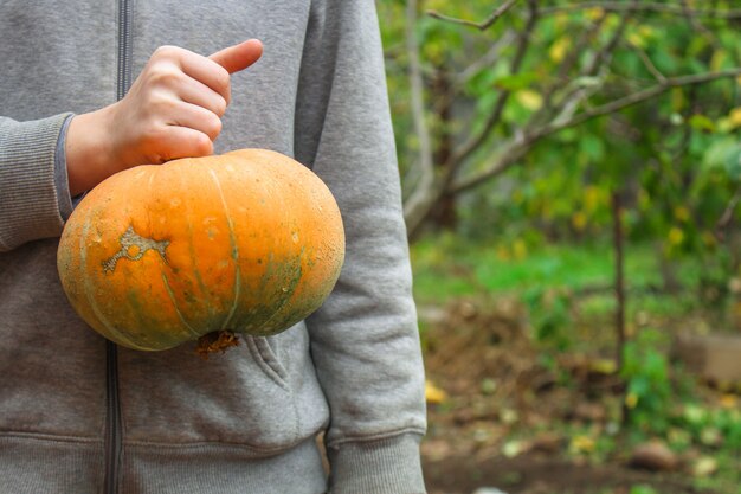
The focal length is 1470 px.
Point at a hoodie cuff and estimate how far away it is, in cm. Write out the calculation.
Pixel: (63, 172)
Edge pixels: (63, 219), (68, 115)
Apparent size = √((68 − 63)² + (219 − 115)²) = 104 px
Actual size ≈ 8.1 cm
Depth = focal length × actual size ÷ apparent size = 1470 × 8.1 ÷ 104 = 114.5 cm
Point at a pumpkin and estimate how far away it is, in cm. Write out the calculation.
Pixel: (201, 251)
Edge pixels: (59, 273), (341, 228)
Apparent size = √((341 − 59)² + (273 − 228)²) = 286 px
Actual size ≈ 20.4 cm
Depth = focal length × actual size ÷ apparent size = 1470 × 20.4 ÷ 286 = 104.9 cm
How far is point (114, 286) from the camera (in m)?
1.033
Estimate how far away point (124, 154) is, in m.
1.104
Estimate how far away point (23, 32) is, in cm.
121.1
